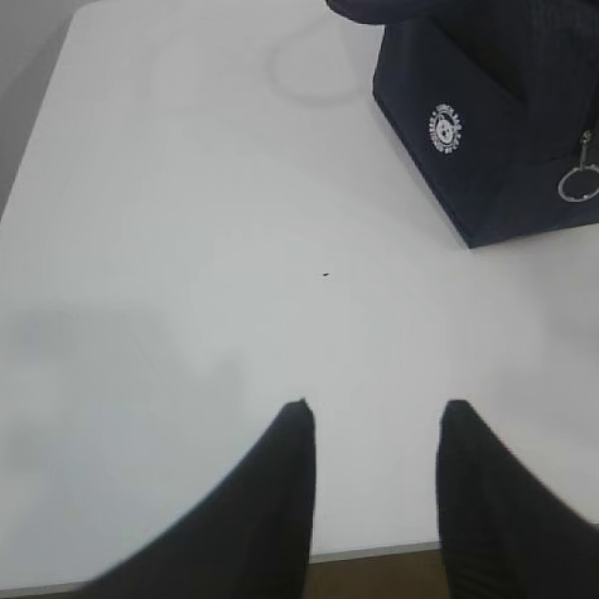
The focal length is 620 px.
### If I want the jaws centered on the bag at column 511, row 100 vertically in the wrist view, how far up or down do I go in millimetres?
up: 43 millimeters

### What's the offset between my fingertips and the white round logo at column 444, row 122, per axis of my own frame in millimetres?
right: 53 millimeters, up: 22 millimeters and forward: 363 millimeters

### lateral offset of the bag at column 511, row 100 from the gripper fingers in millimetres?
right: 85 millimeters

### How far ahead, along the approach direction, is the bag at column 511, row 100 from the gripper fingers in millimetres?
~294 millimeters

